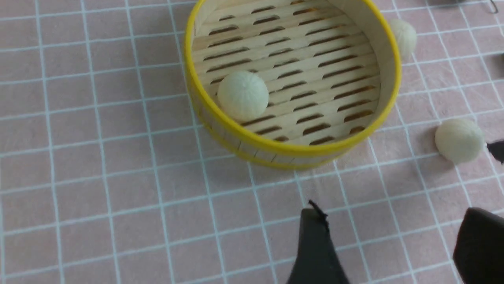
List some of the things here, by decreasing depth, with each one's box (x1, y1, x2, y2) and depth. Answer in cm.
1. white round ball: [389, 19, 417, 59], 43.1 cm
2. yellow round basket: [185, 0, 401, 169], 39.2 cm
3. white round ball: [435, 119, 485, 164], 39.0 cm
4. white round ball: [217, 71, 269, 121], 33.5 cm

